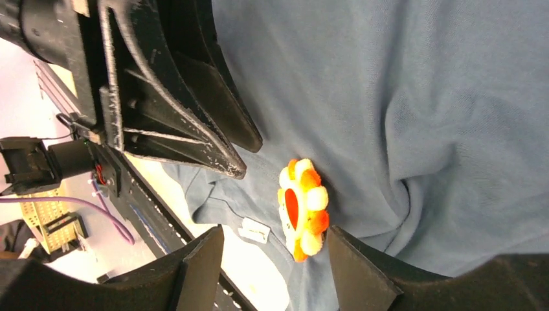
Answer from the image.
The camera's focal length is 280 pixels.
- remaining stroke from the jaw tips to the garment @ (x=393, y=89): 50 mm.
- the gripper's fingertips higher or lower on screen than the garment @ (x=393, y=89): Lower.
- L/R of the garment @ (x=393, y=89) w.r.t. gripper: Right.
